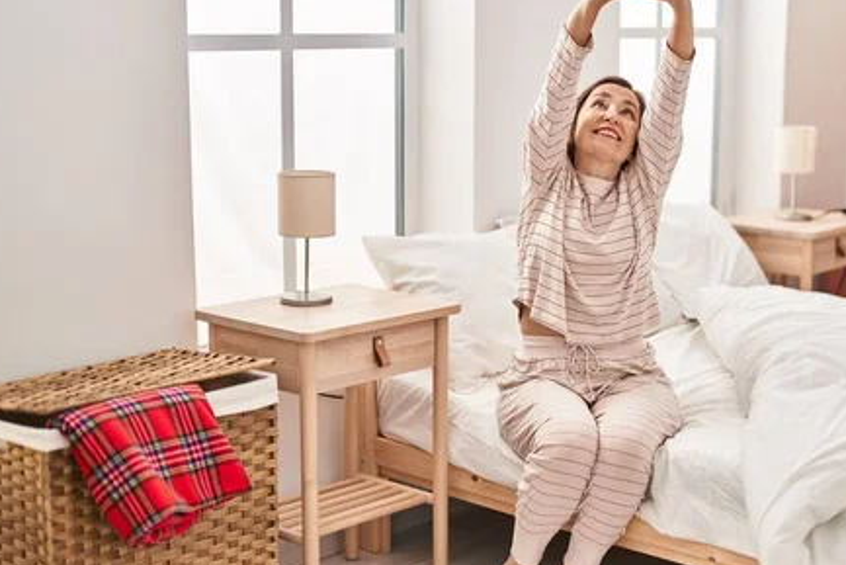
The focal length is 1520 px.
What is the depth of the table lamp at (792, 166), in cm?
460.2
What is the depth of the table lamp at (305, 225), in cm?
315.0
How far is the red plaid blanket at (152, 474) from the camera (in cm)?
260.0
